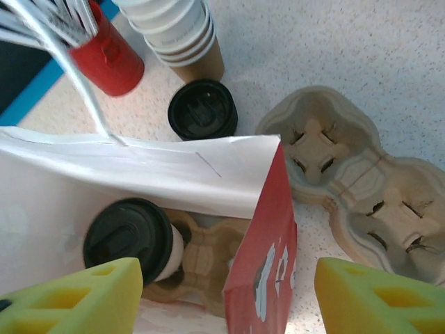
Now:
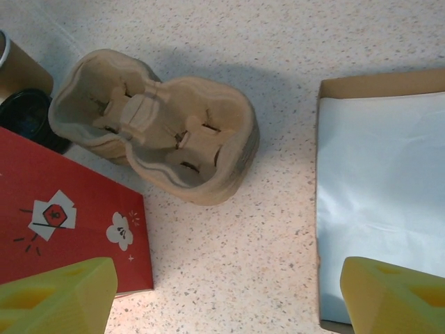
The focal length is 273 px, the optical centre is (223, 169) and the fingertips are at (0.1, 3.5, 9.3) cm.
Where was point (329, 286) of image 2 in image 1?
out of view
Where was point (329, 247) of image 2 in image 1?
out of view
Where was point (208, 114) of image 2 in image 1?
[427, 203]
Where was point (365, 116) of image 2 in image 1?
out of view
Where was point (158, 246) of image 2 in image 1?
[299, 284]
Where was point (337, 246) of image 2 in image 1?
out of view
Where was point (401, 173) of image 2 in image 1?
out of view
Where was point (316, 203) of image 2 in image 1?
out of view
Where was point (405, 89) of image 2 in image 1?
out of view
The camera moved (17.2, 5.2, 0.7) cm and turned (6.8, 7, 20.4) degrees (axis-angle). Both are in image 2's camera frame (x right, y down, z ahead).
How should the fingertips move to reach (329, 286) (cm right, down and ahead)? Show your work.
In image 1: out of view, so can't triangulate
Depth: about 21.8 cm
Right of the camera = (x - centre x) * depth / focal length = (329 - 223) * 21.8 / 273 = 8.5 cm
Down from the camera = (y - centre y) * depth / focal length = (286 - 169) * 21.8 / 273 = 9.3 cm
From the fingertips = (right, down, depth) - fingertips = (8.5, 9.3, 21.8) - (0.1, 3.5, 9.3) = (8.4, 5.8, 12.5) cm
Between the fingers? no
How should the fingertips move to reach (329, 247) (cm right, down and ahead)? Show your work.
In image 1: out of view, so can't triangulate
Depth: about 22.9 cm
Right of the camera = (x - centre x) * depth / focal length = (329 - 223) * 22.9 / 273 = 8.9 cm
Down from the camera = (y - centre y) * depth / focal length = (247 - 169) * 22.9 / 273 = 6.5 cm
From the fingertips = (right, down, depth) - fingertips = (8.9, 6.5, 22.9) - (0.1, 3.5, 9.3) = (8.8, 3.0, 13.6) cm
Between the fingers? no
